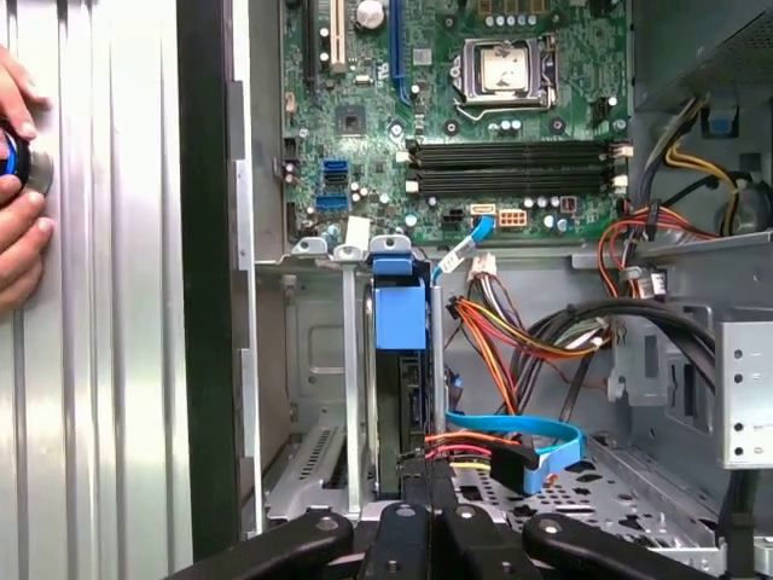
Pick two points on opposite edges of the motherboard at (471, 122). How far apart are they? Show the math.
Actual size: about 24.8 cm
Opposite edges: (284, 122), (627, 122)
Size in the image = 627 - 284 = 343 px
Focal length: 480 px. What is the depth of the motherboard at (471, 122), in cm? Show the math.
Distance = focal length * actual size / size in the image = 480 * 24.8 / 343 = 34.7 cm
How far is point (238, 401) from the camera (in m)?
0.194
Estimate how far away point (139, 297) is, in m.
0.372
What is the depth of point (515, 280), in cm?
35.7
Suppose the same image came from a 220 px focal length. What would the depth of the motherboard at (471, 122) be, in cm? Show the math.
Distance = focal length * actual size / size in the image = 220 * 24.8 / 343 = 15.9 cm
